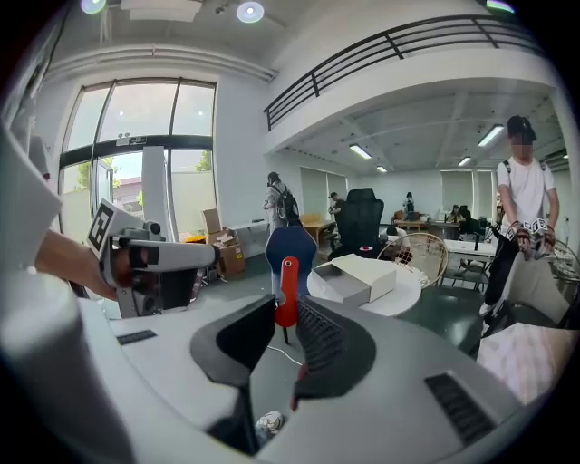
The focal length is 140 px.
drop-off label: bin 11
How far off is the spot at (206,165) from the box at (357,276)? Give it in centimetres. Just the number.
335
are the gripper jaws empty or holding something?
Holding something
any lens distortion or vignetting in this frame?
Yes, it's a strong fisheye view with curved lines and dark corners.
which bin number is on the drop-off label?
The drop-off label says bin 11.
What's the distance from my viewpoint to the spot at (174,147)? Give it in centimetres. Just the number.
204
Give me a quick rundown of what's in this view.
A wide fisheye view of a bright, white-walled workspace with tall windows, a railed upper level and several people around. A dark gripper in the foreground has a red tool between its jaws, with a round white table holding a pale box just beyond. Another handheld device with a black-and-white marker is on the left, and desks and chairs fill the back.
Tell me if the box at (357,276) is beyond 30 cm from the camera. (Y/N)
Y
